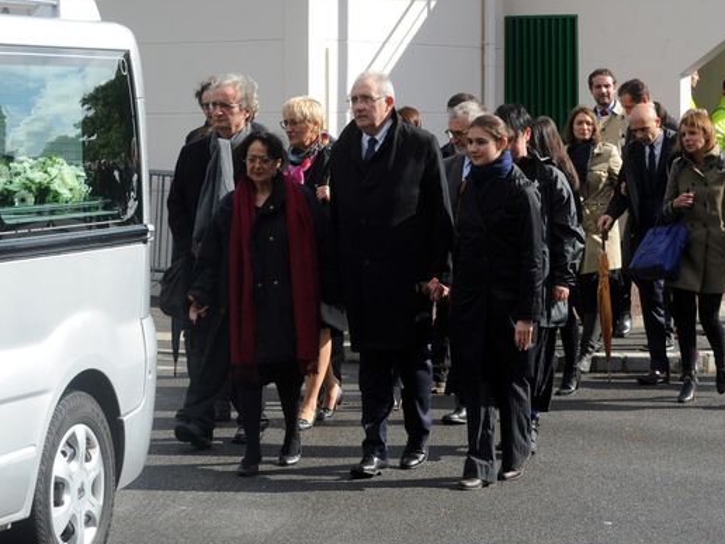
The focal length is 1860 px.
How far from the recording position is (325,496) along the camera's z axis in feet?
29.4

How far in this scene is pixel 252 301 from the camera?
30.7 feet

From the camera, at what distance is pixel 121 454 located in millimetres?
7509

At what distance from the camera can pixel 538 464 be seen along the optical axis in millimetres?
9824

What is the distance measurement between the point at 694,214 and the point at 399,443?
9.61ft

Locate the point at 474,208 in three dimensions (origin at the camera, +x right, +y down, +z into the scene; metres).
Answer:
(0.55, -0.31, 9.13)

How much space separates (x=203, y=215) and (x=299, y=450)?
4.54ft

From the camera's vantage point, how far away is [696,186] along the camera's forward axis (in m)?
12.1

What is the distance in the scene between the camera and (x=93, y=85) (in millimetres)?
7276

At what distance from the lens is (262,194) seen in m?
9.50

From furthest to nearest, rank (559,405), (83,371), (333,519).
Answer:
1. (559,405)
2. (333,519)
3. (83,371)

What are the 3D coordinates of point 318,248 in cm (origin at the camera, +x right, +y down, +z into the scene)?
(-23, -12, 955)

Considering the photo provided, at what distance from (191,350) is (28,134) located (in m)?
3.88

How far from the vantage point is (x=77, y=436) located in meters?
7.02

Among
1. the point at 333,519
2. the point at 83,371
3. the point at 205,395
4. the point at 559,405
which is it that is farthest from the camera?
the point at 559,405

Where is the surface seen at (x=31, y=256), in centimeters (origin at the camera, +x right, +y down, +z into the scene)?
(-118, -6, 662)

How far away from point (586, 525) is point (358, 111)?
8.12 feet

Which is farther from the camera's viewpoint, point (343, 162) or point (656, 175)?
point (656, 175)

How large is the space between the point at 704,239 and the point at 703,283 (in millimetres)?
282

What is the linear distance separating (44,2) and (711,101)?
54.7 feet

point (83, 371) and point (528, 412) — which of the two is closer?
point (83, 371)

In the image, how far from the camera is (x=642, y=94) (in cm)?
1338

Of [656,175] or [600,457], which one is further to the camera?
[656,175]
